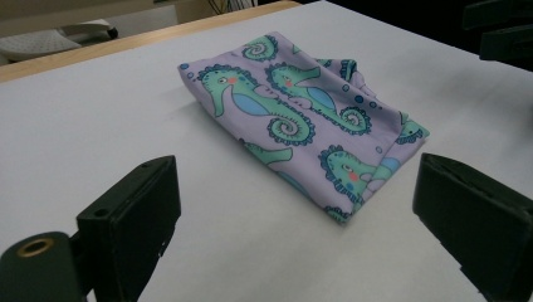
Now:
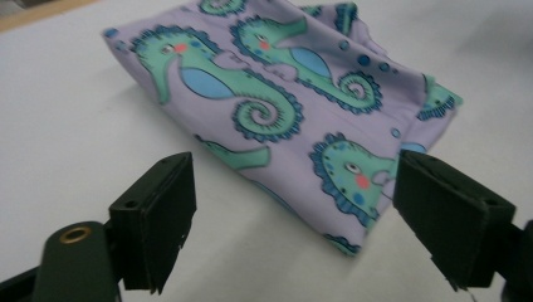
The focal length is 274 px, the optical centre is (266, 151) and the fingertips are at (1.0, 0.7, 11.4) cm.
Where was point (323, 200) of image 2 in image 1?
[326, 184]
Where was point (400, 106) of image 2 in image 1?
[383, 132]
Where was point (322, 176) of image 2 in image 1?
[326, 170]
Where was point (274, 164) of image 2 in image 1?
[295, 159]
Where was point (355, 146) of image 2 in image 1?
[349, 155]
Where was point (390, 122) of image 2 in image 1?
[375, 142]
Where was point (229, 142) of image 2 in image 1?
[264, 144]
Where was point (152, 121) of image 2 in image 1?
[205, 129]
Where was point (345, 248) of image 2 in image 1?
[339, 215]
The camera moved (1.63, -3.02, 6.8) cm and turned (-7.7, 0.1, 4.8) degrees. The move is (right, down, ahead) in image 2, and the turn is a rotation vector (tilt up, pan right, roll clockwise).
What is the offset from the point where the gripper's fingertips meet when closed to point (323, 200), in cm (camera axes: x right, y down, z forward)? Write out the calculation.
In image 1: (326, 184)
Lens distortion: small
With the camera's turn undone = (326, 184) rotated by (7.7, -0.1, -4.8) degrees = (326, 142)
Disparity in y = 142 − 200 = -58 px
Pixels from centre = 142 − 151 = -9 px
Depth = (focal length × move down − pixels from centre × move ahead) / disparity = (274 × (-3.02) − (-9) × 6.8) / (-58) = (-827.48 − (-61.2)) / (-58) = -766.28 / (-58) = 13.2 cm
Right of the camera = (x − centre x) × depth / focal length = (323 − 266) × 13.2 / 274 = 2.7 cm
Down from the camera = (y − centre y) × depth / focal length = (200 − 151) × 13.2 / 274 = 2.4 cm
Offset = (right, down, depth) − fingertips = (2.7, 2.4, 13.2) − (1.0, 0.7, 11.4) = (1.7, 1.7, 1.8) cm
Would closing now pinch that exact spot? no
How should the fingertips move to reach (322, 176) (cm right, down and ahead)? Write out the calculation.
In image 1: (326, 170)
Lens distortion: small
With the camera's turn undone = (326, 170) rotated by (7.7, -0.1, -4.8) degrees = (325, 128)
Disparity in y = 128 − 176 = -48 px
Pixels from centre = 128 − 151 = -23 px
Depth = (focal length × move down − pixels from centre × move ahead) / disparity = (274 × (-3.02) − (-23) × 6.8) / (-48) = (-827.48 − (-156.4)) / (-48) = -671.08 / (-48) = 14.0 cm
Right of the camera = (x − centre x) × depth / focal length = (322 − 266) × 14.0 / 274 = 2.9 cm
Down from the camera = (y − centre y) × depth / focal length = (176 − 151) × 14.0 / 274 = 1.3 cm
Offset = (right, down, depth) − fingertips = (2.9, 1.3, 14.0) − (1.0, 0.7, 11.4) = (1.9, 0.6, 2.6) cm
Would closing now pinch that exact spot? no
